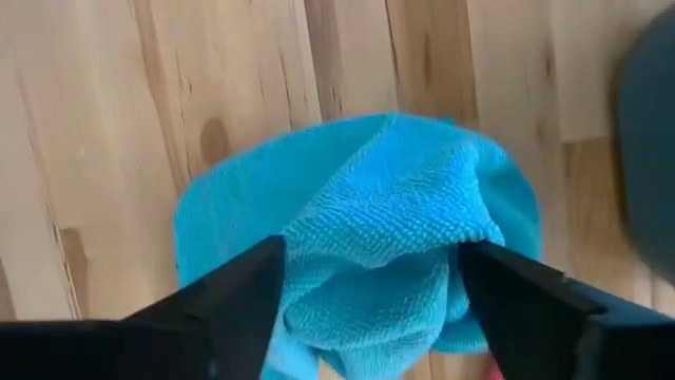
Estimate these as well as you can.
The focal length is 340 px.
[INFO] range to the light blue microfiber towel near <369, 238> from gripper tips: 1.1 cm
